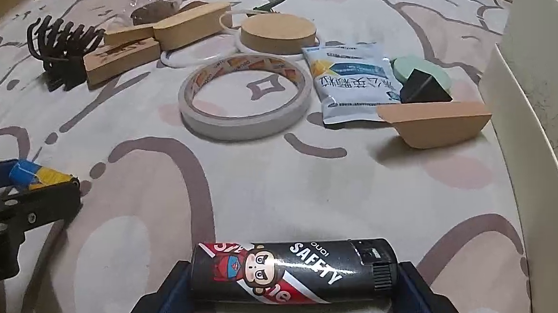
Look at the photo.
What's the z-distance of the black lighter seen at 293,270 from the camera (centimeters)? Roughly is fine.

In this image, the depth of the black lighter seen at 293,270 is roughly 10 cm.

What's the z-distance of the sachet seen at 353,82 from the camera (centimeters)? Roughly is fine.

In this image, the depth of the sachet seen at 353,82 is roughly 19 cm.

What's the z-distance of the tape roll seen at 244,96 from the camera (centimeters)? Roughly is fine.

In this image, the depth of the tape roll seen at 244,96 is roughly 19 cm.

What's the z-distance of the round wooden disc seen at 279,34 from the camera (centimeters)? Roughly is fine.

In this image, the depth of the round wooden disc seen at 279,34 is roughly 22 cm.

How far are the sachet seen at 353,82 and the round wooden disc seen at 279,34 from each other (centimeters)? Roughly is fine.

Straight-line distance, the sachet seen at 353,82 to the round wooden disc seen at 279,34: 8 cm.

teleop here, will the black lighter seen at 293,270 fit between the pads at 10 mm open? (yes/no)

no

